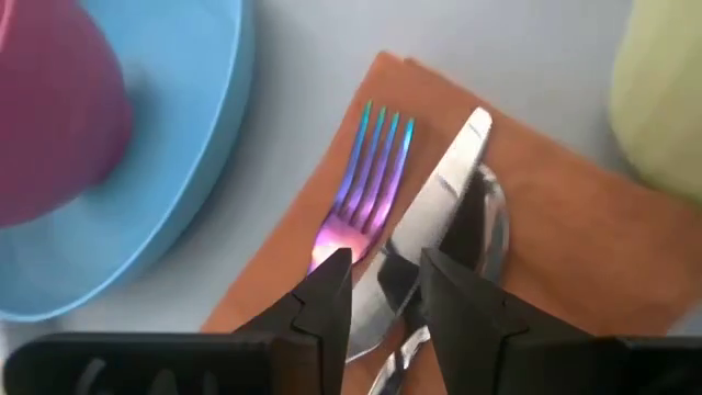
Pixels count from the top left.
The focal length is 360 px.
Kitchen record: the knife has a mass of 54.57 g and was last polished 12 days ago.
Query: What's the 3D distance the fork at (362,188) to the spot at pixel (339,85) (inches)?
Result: 2.4in
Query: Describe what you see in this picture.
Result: A fork, a knife and a spoon lie on an orange-brown napkin on a light grey surface. A blue dish with a pink object on it is at the left, and part of a pale yellow-green object shows at the upper right. Black gripper jaws reach in from the bottom edge.
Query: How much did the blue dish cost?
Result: I can't tell the price of the blue dish from a photo.
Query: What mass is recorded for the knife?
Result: The recorded mass of the knife is 54.57 g.
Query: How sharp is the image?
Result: Somewhat soft and slightly blurry.
